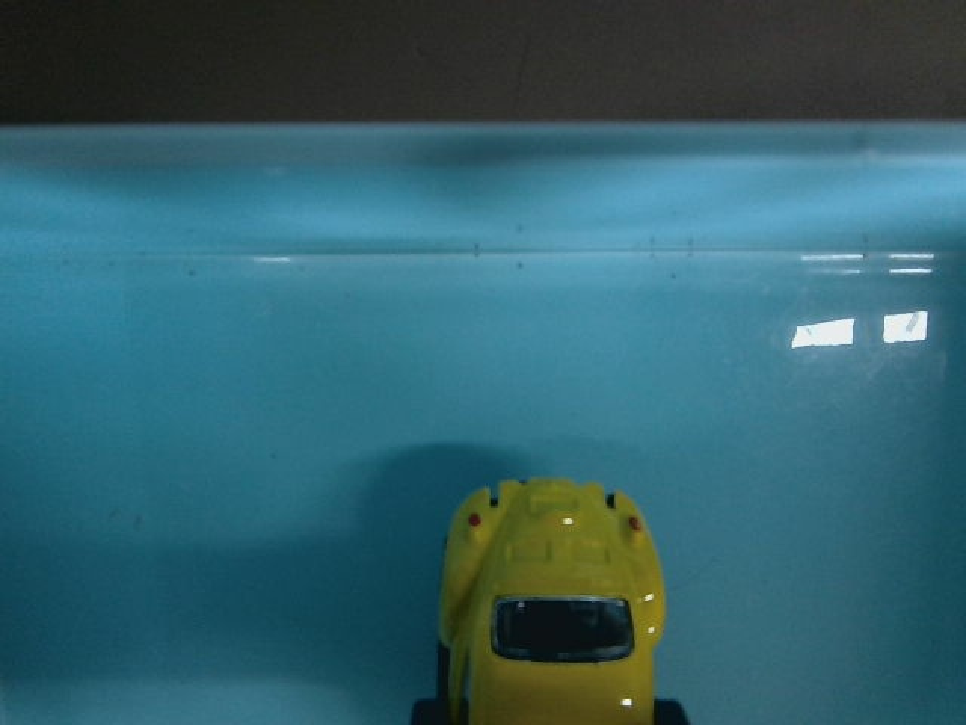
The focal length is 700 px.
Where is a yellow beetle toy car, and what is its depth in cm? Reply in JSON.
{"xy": [551, 592], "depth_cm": 12.3}
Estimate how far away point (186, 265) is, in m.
0.169
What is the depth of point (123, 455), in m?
0.175
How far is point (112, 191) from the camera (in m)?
0.130
